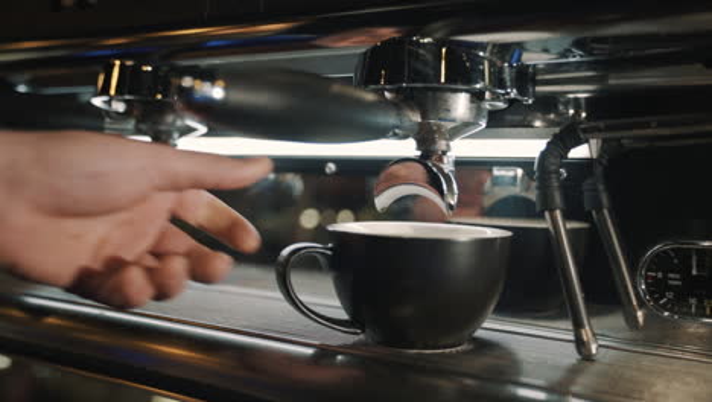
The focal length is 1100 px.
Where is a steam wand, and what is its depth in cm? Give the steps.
Location: (560, 233)
Edges: (551, 139), (584, 358)
Size in pixels = √((584 − 551)² + (358 − 139)²) = 221 px
Real size ≈ 11.9 cm
Depth = focal length × real size ÷ size in pixels = 1100 × 11.9 ÷ 221 = 59.2 cm
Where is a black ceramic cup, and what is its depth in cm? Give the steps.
Location: (408, 280)
Edges: (277, 277), (502, 280)
Size in pixels = √((502 − 277)² + (280 − 277)²) = 225 px
Real size ≈ 11.3 cm
Depth = focal length × real size ÷ size in pixels = 1100 × 11.3 ÷ 225 = 55.2 cm
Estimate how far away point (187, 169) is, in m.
0.543
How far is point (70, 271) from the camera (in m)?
0.575
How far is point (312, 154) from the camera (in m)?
0.850
